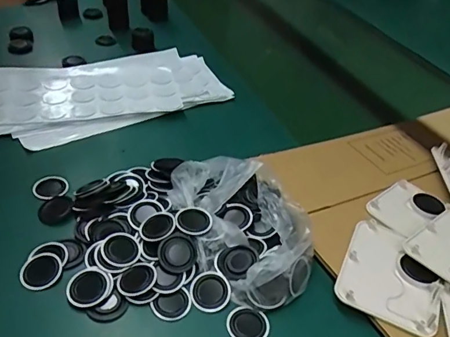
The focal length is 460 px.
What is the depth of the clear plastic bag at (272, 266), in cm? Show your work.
Opposite edges: (242, 159), (243, 305)
Real size ≈ 15.5 cm
Apparent size = √((243 - 242)² + (305 - 159)²) = 146 px
Depth = focal length × real size / apparent size = 460 × 15.5 / 146 = 48.8 cm
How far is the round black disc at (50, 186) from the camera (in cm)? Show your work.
Opposite edges: (32, 192), (68, 182)
Real size ≈ 4.5 cm
Apparent size = √((68 - 32)² + (192 - 182)²) = 37 px
Depth = focal length × real size / apparent size = 460 × 4.5 / 37 = 55.9 cm
